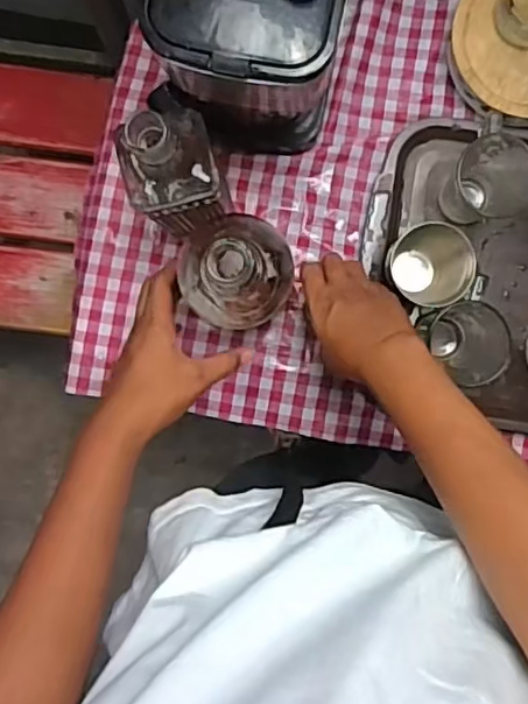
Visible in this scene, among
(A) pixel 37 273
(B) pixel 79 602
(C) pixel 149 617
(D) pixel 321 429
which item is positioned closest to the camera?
(C) pixel 149 617

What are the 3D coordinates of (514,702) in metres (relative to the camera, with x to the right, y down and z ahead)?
(0.126, 0.172, 0.349)

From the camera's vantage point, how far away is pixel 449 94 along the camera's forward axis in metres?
0.659

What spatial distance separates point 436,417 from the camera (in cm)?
45.8

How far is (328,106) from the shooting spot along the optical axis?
663 millimetres

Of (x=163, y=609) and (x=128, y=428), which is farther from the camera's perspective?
(x=128, y=428)

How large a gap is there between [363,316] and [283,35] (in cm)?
22.3

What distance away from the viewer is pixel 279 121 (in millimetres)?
646

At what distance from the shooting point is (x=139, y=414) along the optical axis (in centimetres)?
50.5

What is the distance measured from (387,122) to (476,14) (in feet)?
0.433

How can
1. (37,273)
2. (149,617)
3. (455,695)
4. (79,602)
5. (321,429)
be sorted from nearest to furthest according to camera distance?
(455,695), (149,617), (79,602), (321,429), (37,273)

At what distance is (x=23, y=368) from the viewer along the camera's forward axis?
4.645 ft

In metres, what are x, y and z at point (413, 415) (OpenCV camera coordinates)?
(0.105, 0.042, 0.469)

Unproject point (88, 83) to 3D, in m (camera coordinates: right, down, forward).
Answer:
(-0.246, -0.382, 0.936)

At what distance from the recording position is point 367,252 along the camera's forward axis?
0.672 m

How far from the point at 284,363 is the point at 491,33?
0.381 metres

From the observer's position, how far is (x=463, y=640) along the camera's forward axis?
386mm

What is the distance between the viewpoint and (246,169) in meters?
0.671

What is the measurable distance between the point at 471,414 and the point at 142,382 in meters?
0.236

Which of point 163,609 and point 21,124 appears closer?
point 163,609

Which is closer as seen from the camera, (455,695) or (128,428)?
(455,695)

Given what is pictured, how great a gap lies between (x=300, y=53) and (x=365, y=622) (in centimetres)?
34.2

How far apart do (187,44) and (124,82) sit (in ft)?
0.883
